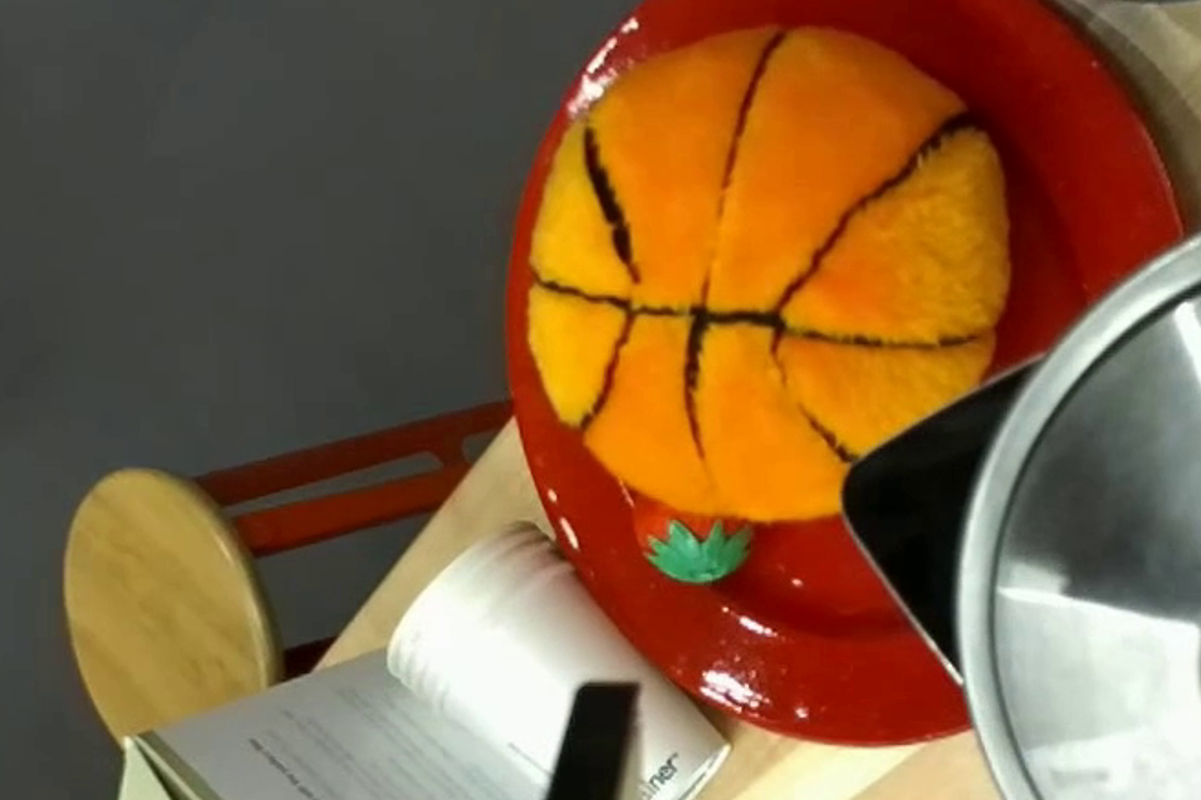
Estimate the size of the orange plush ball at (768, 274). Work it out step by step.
Real size ~ 13.4 cm
Edge pixels: (768, 30), (768, 520)
Apparent size = 520 - 30 = 490 px
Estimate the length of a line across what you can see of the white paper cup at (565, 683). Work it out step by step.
Real size ~ 5.9 cm
Edge pixels: (497, 744), (619, 636)
Apparent size = sqrt((619 - 497)**2 + (744 - 636)**2) = 163 px
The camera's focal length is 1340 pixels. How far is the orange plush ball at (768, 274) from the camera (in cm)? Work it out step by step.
Distance = focal length * real size / apparent size = 1340 * 13.4 / 490 = 36.6 cm
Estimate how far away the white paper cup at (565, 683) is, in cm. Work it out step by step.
Distance = focal length * real size / apparent size = 1340 * 5.9 / 163 = 48.5 cm
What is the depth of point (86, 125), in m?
2.435
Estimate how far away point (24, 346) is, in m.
2.710
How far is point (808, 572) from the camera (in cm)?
47.8
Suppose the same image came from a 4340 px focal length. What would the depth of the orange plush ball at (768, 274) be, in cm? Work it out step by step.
Distance = focal length * real size / apparent size = 4340 * 13.4 / 490 = 118.7 cm
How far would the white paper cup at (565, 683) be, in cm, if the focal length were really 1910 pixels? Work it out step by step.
Distance = focal length * real size / apparent size = 1910 * 5.9 / 163 = 69.1 cm
